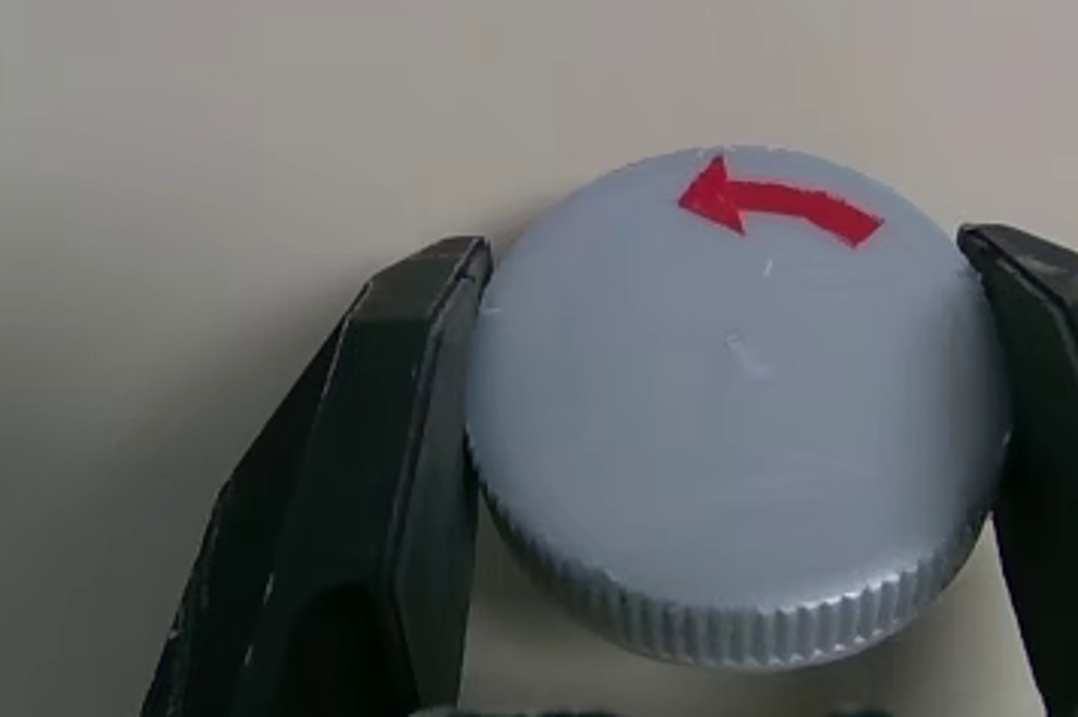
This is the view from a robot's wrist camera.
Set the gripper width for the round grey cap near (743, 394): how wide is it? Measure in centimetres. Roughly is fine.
approximately 5 centimetres
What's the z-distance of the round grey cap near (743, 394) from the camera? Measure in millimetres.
approximately 101 millimetres
